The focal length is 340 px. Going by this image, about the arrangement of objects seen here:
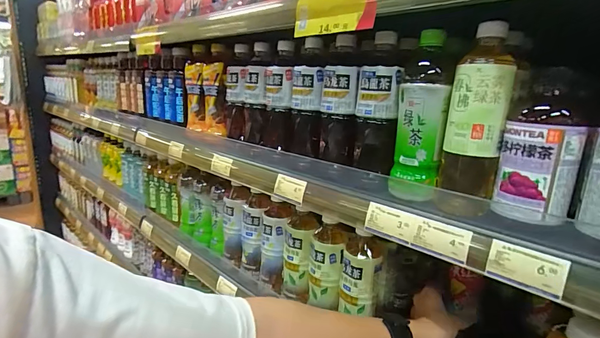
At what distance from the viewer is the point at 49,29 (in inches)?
61.67

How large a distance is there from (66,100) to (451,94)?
1768mm

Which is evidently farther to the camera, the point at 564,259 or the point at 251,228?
the point at 251,228

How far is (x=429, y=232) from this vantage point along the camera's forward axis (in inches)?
15.80

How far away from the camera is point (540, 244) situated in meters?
0.334

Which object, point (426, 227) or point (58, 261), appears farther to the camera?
point (426, 227)

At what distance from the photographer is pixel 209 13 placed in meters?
0.678

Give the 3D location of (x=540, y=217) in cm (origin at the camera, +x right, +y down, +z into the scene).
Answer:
(24.6, 4.9, 34.6)

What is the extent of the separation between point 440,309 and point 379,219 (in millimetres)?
178

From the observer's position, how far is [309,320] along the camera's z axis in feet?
1.125

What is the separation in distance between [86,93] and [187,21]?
33.90 inches

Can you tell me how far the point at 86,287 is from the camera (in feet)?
0.708

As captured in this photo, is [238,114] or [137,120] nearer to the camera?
[238,114]

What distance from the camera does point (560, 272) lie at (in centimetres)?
31.8

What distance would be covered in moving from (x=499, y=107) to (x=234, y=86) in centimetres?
48.3

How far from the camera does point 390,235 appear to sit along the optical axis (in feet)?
1.430

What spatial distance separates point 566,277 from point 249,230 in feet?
1.704

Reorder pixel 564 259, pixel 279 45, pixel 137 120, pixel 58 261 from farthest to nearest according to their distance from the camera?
pixel 137 120 > pixel 279 45 > pixel 564 259 > pixel 58 261

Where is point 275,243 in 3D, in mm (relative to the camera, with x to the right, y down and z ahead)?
(-47, 141, 645)

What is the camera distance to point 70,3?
1354mm

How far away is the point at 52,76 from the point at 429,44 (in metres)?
1.907

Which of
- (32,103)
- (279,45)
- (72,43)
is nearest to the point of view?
(279,45)

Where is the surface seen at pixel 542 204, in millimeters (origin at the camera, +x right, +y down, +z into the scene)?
(246, 36, 343)
